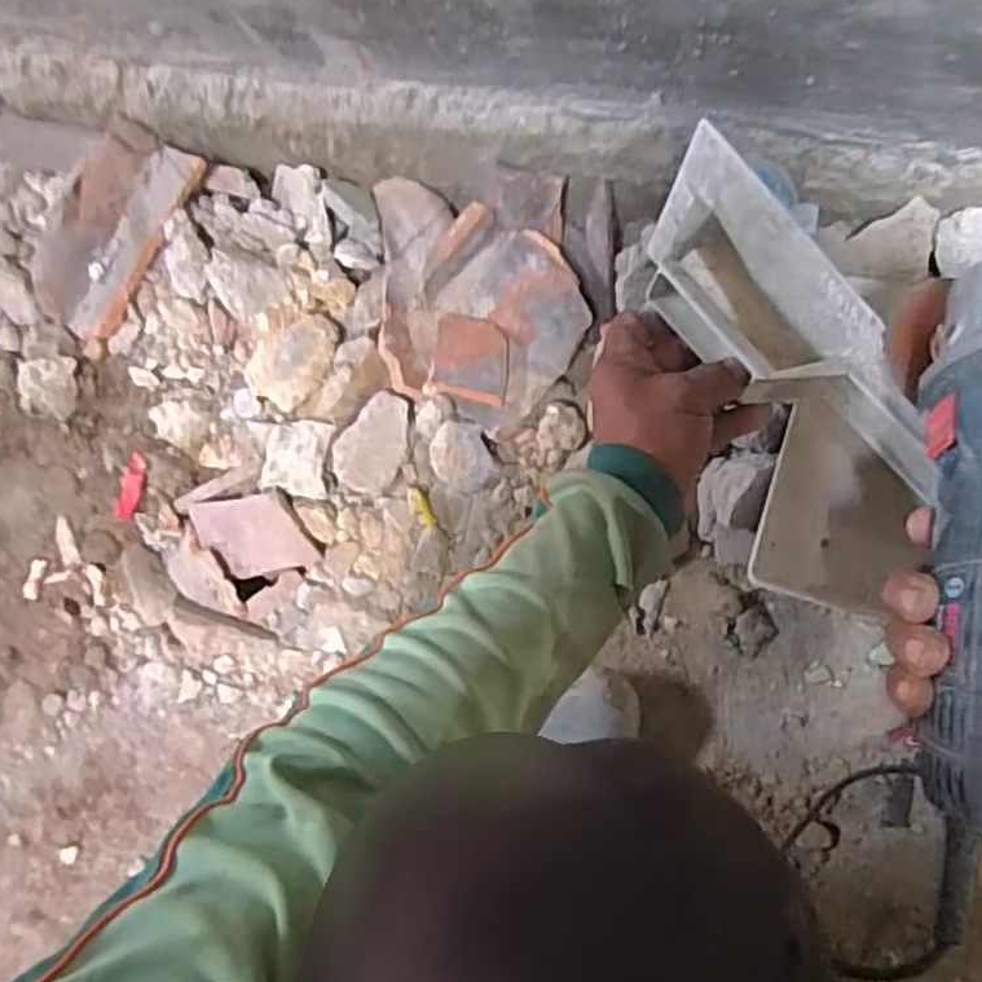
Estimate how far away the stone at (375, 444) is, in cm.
67.4
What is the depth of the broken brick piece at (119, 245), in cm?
68.7
